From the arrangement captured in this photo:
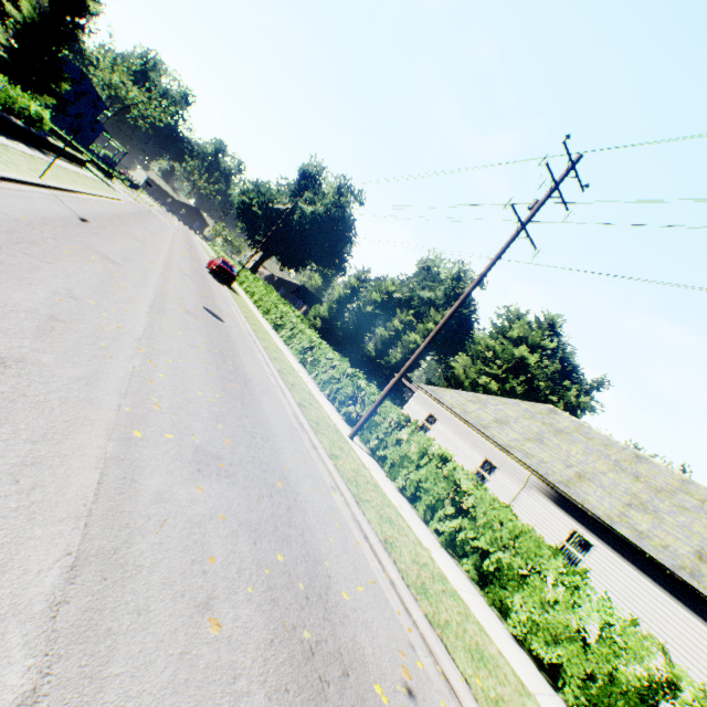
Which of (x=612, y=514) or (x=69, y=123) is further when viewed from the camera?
(x=69, y=123)

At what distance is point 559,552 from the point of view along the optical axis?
25.2ft

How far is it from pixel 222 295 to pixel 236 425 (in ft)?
56.0

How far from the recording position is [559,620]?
628 cm

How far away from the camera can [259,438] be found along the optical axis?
6637mm

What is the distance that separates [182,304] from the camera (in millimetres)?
11789

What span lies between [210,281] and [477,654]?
2368cm

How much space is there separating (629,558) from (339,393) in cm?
1239

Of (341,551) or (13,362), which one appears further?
(341,551)

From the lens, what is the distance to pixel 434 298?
186ft

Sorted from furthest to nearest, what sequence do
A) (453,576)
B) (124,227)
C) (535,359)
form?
1. (535,359)
2. (124,227)
3. (453,576)

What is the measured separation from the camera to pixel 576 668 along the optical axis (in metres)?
5.81

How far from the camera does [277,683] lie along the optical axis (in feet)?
9.00

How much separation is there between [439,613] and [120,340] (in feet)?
22.2

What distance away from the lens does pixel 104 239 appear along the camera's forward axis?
12.0m

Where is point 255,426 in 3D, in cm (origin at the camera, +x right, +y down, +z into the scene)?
(-193, 145, 700)

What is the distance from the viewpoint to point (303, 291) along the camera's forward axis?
5797 cm

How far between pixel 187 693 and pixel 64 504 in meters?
1.64

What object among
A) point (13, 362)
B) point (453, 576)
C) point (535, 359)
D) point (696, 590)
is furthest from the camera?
point (535, 359)

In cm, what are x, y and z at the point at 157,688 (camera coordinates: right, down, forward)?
(-120, 206, 217)

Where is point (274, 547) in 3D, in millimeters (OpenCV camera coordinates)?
(-928, 2277, 4152)

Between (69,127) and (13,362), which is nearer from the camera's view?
(13,362)

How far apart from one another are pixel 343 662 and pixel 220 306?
52.7 ft
